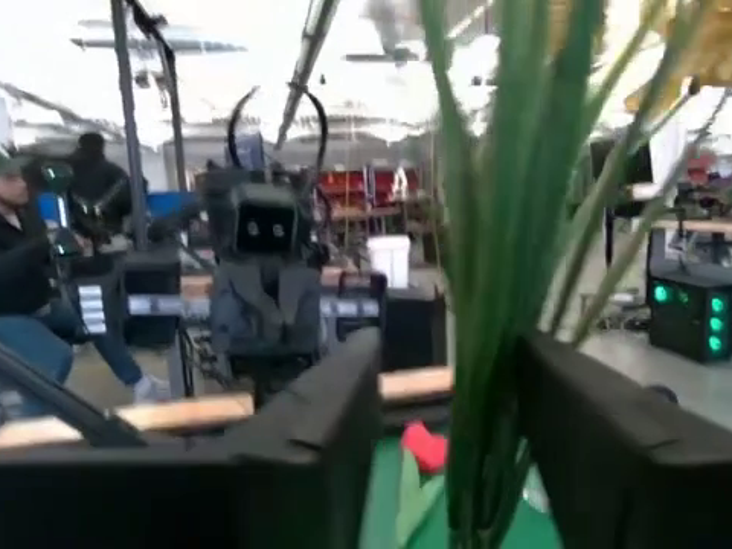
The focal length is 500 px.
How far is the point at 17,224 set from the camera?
194.8 cm

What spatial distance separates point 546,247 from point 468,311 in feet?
0.067

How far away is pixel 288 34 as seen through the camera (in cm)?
416.1

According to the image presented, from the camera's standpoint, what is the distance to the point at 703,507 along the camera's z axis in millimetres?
49

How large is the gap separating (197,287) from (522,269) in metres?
0.296

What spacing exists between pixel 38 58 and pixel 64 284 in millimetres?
3287

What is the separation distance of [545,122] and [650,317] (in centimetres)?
383.8

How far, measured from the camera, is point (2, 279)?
6.179 ft

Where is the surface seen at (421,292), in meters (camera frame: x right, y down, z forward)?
(0.315, 0.097, 2.749)

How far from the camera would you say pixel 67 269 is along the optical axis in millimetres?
1922

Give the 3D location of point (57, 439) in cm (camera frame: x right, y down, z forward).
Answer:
(-33.8, 18.2, 55.6)

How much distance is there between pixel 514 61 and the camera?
0.090 metres

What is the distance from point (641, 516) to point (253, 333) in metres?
0.295

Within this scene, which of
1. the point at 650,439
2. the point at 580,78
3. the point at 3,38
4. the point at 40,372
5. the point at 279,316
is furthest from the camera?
the point at 3,38

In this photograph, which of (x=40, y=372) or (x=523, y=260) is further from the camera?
(x=40, y=372)

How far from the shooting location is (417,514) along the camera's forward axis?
1.348ft

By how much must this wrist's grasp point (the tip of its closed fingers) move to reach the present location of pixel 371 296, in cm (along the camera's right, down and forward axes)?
(-1.2, 0.0, 27.7)

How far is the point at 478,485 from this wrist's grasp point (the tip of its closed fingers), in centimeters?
3.1

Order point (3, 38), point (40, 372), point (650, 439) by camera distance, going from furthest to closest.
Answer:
point (3, 38), point (40, 372), point (650, 439)

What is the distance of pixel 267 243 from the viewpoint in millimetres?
363

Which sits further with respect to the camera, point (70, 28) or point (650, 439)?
point (70, 28)

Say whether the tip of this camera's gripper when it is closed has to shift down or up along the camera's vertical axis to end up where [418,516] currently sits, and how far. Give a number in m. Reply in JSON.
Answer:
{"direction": "down", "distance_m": 0.184}

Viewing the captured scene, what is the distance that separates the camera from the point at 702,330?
9.677ft

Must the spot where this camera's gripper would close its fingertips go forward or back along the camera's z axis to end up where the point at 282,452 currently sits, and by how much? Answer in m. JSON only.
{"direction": "back", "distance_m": 0.051}

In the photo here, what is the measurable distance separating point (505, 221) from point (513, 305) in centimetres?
1.7

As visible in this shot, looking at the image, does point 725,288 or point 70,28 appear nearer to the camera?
point 725,288

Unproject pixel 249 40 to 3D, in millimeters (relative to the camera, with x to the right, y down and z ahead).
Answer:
(-979, -1977, 4173)
